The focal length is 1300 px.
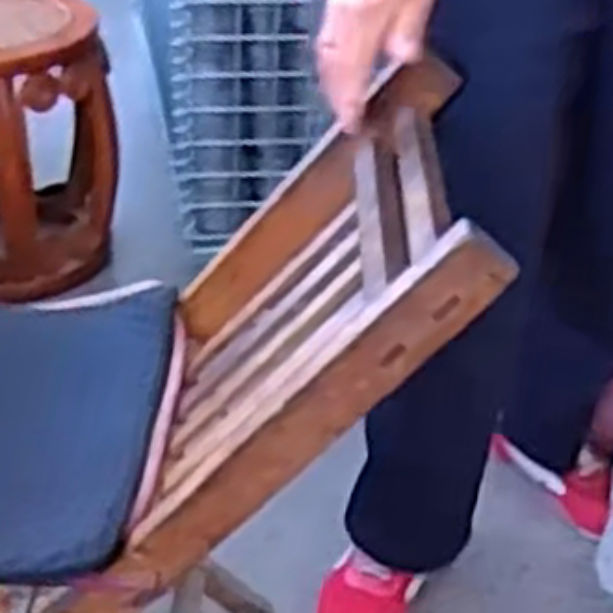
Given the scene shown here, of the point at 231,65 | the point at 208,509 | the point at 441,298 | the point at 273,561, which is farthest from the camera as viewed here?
the point at 231,65

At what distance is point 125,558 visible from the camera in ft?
3.093

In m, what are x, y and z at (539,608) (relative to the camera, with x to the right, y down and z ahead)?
(0.250, 0.323, 1.394)

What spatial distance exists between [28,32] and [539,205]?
878 millimetres

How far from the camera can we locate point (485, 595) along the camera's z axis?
55.19 inches

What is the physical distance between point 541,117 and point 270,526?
1.828 ft

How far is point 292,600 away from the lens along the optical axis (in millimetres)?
1368

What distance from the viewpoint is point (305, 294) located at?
3.376ft

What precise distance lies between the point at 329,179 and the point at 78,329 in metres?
0.278

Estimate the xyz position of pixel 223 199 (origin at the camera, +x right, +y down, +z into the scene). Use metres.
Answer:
(-0.111, -0.143, 1.747)

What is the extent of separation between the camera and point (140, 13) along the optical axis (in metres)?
2.423

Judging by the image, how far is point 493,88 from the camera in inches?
42.61

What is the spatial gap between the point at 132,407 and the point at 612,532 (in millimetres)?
530

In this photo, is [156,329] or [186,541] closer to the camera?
[186,541]

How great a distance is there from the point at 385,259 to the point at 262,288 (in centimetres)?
22.7

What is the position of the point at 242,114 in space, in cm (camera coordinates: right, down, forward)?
(-8.4, -25.3, 171.6)

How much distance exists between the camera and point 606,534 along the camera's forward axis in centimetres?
132.4

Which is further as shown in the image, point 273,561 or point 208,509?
point 273,561

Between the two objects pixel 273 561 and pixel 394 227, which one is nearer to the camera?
pixel 394 227

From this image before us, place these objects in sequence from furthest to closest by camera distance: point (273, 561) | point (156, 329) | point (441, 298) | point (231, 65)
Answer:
point (231, 65) > point (273, 561) > point (156, 329) > point (441, 298)

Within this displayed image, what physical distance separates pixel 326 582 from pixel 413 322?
1.957 feet

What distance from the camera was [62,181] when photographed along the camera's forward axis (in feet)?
6.587

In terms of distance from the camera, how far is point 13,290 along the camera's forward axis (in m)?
1.863
